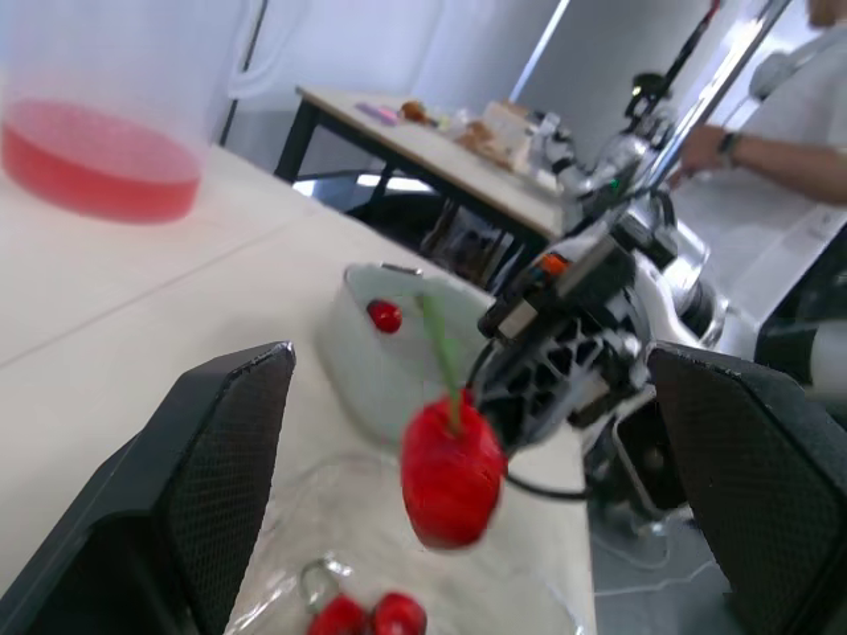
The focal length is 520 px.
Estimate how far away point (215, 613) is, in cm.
6.6
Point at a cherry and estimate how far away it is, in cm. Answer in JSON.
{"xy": [387, 316], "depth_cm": 46.2}
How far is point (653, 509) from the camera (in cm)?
20.1
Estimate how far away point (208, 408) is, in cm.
6.6
